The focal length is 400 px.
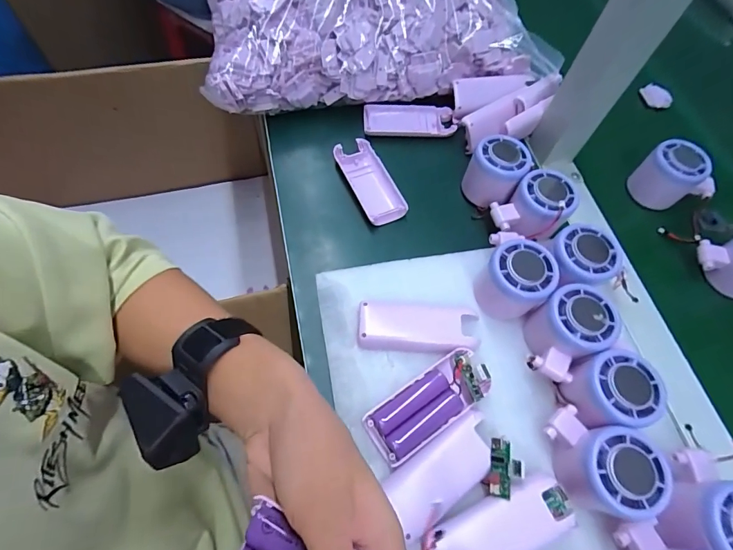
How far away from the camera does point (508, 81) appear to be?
46.2 centimetres

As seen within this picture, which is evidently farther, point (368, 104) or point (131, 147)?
point (131, 147)

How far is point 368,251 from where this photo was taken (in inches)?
15.47

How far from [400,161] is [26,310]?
36.3 centimetres

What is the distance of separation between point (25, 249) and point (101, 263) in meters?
0.050

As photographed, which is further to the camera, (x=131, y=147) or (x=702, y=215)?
(x=131, y=147)

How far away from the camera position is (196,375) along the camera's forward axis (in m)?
0.257

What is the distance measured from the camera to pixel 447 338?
1.129ft

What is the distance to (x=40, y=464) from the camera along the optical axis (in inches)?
8.58

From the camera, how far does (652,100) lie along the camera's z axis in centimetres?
51.2

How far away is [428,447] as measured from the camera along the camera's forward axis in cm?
30.4

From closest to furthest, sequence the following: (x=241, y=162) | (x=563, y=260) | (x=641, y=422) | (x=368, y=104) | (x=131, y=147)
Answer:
(x=641, y=422)
(x=563, y=260)
(x=368, y=104)
(x=131, y=147)
(x=241, y=162)

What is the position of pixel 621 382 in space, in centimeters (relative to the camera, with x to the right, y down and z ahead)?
(18.5, 7.8, 29.1)

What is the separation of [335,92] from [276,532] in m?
0.422

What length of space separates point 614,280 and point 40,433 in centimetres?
43.6

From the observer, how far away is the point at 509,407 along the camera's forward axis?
33.5 cm

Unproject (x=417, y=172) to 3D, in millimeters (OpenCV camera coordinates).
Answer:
(58, -117, 458)

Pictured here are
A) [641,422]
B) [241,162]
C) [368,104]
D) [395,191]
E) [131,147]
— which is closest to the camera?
[641,422]

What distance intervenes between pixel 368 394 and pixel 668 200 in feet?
1.254

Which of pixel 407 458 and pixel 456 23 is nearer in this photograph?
pixel 407 458

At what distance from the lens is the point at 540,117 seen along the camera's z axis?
0.439 meters

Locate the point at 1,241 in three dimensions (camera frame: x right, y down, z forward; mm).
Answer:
(-191, -18, 210)

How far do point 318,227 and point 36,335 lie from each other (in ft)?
0.794
